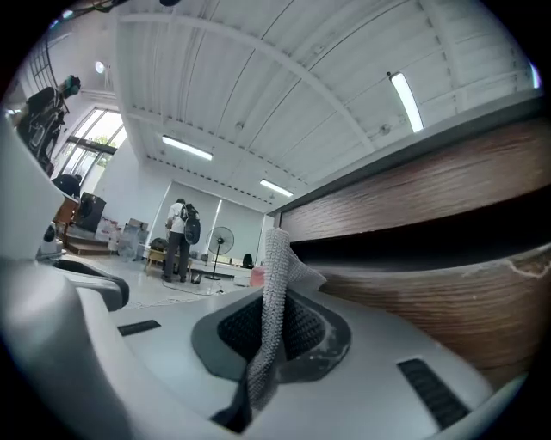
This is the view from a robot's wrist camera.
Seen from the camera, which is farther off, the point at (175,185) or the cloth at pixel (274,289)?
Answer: The point at (175,185).
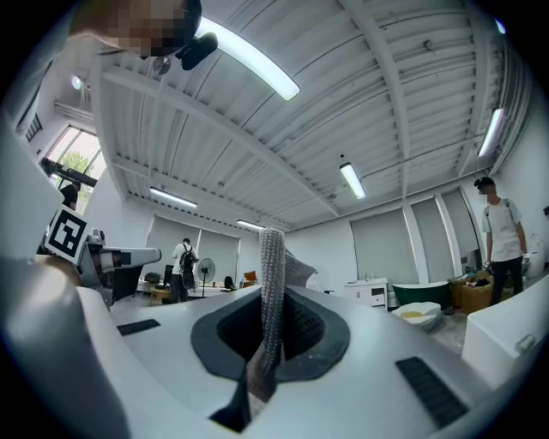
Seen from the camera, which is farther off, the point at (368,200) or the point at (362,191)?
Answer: The point at (368,200).
